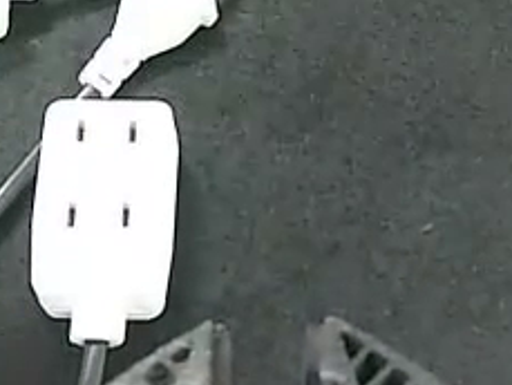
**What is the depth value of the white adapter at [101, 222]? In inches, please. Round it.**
roughly 9 in

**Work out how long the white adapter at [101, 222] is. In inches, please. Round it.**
roughly 2 in

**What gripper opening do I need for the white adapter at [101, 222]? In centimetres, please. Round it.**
roughly 3 cm

